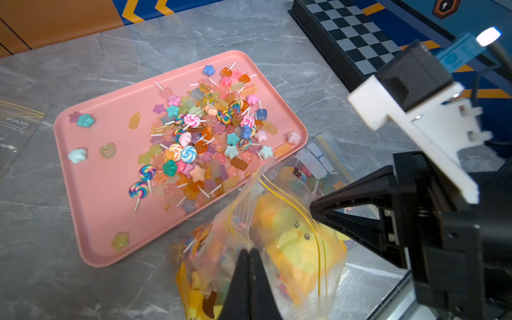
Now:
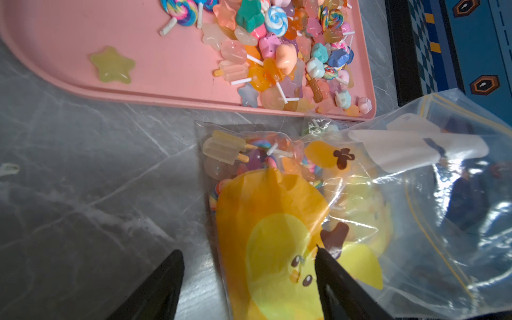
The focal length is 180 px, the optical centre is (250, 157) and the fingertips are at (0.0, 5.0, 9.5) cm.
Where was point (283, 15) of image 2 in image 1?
[190, 147]
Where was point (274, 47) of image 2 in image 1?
[189, 172]
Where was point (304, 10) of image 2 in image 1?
[208, 126]
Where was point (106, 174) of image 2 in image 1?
[130, 291]
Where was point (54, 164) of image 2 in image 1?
[111, 297]
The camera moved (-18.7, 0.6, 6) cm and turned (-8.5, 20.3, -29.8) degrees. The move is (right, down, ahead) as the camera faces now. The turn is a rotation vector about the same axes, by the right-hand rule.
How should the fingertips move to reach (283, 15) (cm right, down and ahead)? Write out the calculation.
Same point in image 1: (190, 147)
Lens distortion: small
With the camera's turn undone = (190, 147) rotated by (8.5, -20.3, 29.8) degrees = (130, 61)
Disparity in x = 130 - 283 = -153 px
Pixels from centre = 130 - 250 = -120 px
Depth = (focal length * move right - pixels from centre * move ahead) / disparity = (180 * (-18.7) - (-120) * 6) / (-153) = (-3366 - (-720)) / (-153) = -2646 / (-153) = 17.3 cm
Right of the camera: about 3.2 cm
Down from the camera: about -12.9 cm
From the fingertips = (right, down, depth) - fingertips = (3.2, -12.9, 17.3) - (0.0, 5.0, 9.5) = (3.2, -17.9, 7.8) cm
Would the fingertips close on that exact spot? no
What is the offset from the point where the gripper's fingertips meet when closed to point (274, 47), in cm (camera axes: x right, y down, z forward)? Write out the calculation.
Same point in image 1: (189, 172)
Lens distortion: small
With the camera's turn undone = (189, 172) rotated by (8.5, -20.3, 29.8) degrees = (114, 88)
Disparity in x = 114 - 274 = -160 px
Pixels from centre = 114 - 250 = -136 px
Depth = (focal length * move right - pixels from centre * move ahead) / disparity = (180 * (-18.7) - (-136) * 6) / (-160) = (-3366 - (-816)) / (-160) = -2550 / (-160) = 15.9 cm
Right of the camera: about 2.1 cm
Down from the camera: about -9.1 cm
From the fingertips = (right, down, depth) - fingertips = (2.1, -9.1, 15.9) - (0.0, 5.0, 9.5) = (2.1, -14.1, 6.4) cm
Would the fingertips close on that exact spot? no
